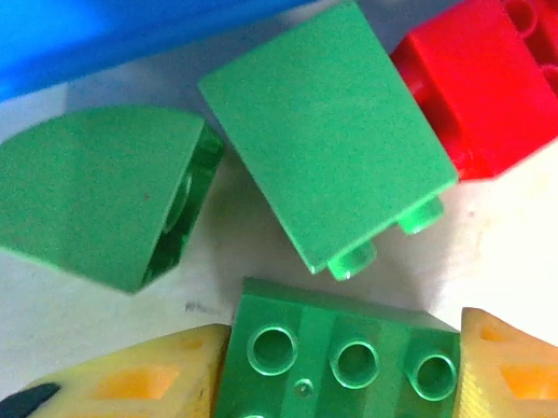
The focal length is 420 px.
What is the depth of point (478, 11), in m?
0.078
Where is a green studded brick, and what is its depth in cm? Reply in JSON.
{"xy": [344, 382], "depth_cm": 7.6}
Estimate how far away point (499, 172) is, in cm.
7.7
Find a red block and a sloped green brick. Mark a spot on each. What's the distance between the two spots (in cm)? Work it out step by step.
Red block: at (484, 86), depth ≈ 7.7 cm
Sloped green brick: at (91, 194), depth ≈ 6.8 cm
Offset in the image plane ≈ 7.0 cm
Depth offset = 7.7 - 6.8 = 0.9 cm
Total distance = sqrt(offset in the image plane^2 + depth offset^2) = sqrt(7.0^2 + 0.9^2) = 7.1 cm
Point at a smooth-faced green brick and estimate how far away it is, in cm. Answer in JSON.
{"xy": [328, 140], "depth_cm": 7.3}
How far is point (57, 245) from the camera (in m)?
0.067
